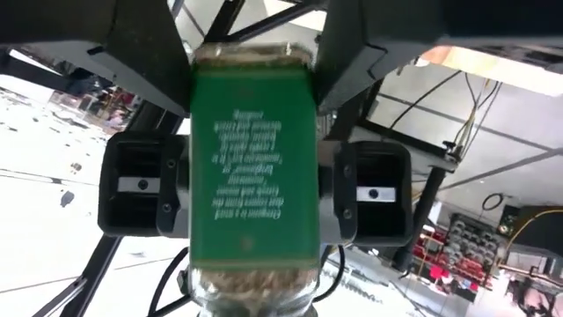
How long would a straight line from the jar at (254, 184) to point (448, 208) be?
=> ~5.95m
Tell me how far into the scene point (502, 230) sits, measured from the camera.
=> ~4.08m
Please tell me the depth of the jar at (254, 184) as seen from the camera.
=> ~0.09m
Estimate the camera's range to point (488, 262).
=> ~4.54m
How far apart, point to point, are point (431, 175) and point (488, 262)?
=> ~4.74m
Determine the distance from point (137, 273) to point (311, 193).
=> ~4.57m
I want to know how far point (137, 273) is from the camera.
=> ~3.90m
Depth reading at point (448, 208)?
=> ~5.10m
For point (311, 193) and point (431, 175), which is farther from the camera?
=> Point (431, 175)
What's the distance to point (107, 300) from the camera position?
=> ~3.39m
